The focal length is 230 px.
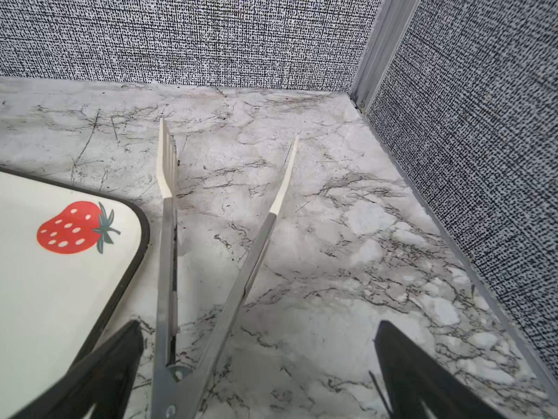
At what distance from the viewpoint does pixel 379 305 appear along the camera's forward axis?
0.206 meters

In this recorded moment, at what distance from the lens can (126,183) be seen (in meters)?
0.230

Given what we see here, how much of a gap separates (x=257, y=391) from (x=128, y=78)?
1.494ft

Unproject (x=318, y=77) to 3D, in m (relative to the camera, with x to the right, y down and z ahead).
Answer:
(0.070, -0.226, 0.426)

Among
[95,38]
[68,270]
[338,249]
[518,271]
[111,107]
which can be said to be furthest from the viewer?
[95,38]

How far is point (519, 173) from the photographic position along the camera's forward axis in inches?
10.19

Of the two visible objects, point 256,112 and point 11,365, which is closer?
point 11,365

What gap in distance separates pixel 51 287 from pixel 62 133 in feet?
0.623

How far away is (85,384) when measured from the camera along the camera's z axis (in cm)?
6.0

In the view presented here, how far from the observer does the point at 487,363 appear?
0.194 metres

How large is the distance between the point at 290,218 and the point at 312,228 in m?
0.024

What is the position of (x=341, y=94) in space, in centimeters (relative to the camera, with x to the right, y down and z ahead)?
(11.2, -19.5, 42.9)

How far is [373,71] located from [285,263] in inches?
14.82

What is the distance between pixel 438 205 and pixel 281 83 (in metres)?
0.312

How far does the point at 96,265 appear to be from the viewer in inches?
6.89

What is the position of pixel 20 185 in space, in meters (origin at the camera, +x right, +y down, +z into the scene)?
(-0.232, -0.020, 0.191)

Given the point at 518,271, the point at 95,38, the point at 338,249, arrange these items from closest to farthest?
1. the point at 338,249
2. the point at 518,271
3. the point at 95,38

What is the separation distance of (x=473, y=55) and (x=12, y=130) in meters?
0.544

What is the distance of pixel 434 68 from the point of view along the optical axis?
333 millimetres

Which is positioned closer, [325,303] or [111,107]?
[325,303]

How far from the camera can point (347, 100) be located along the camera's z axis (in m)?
0.420

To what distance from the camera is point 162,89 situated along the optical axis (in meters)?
0.344

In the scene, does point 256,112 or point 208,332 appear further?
point 256,112
